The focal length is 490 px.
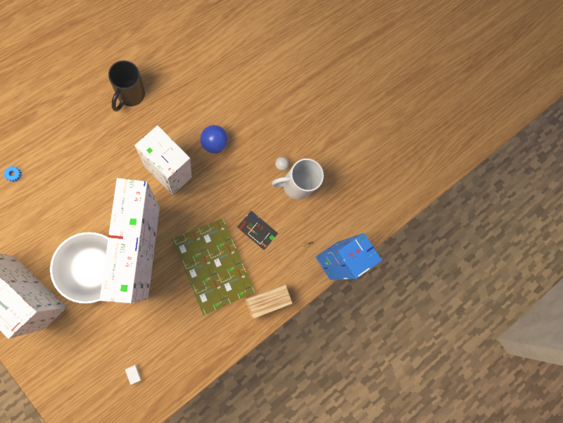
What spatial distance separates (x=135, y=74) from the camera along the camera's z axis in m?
1.143

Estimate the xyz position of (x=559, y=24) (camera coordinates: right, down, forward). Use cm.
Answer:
(79.6, -53.6, 141.7)

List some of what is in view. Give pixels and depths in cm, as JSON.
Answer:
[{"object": "mug", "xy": [302, 177], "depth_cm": 122.1}, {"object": "block", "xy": [268, 301], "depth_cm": 111.4}, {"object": "box", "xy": [130, 243], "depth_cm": 85.9}]

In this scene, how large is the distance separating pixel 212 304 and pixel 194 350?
0.366 ft

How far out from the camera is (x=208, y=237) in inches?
45.46

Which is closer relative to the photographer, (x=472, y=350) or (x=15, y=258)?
(x=15, y=258)

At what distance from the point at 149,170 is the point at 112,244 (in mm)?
334

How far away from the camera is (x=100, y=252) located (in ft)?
3.670

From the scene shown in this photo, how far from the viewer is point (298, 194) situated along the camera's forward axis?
1155 millimetres

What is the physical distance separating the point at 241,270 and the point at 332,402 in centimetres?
107.0

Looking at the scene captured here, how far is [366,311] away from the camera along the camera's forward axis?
6.723ft

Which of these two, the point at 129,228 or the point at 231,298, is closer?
the point at 129,228

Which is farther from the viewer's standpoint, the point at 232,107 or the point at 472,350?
the point at 472,350

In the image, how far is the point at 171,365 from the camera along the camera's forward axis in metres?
1.110

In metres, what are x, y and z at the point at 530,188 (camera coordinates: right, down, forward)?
(1.137, -0.105, 2.257)

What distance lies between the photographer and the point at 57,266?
1.082 metres

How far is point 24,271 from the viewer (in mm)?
1058

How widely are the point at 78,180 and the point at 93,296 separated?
26.8 cm
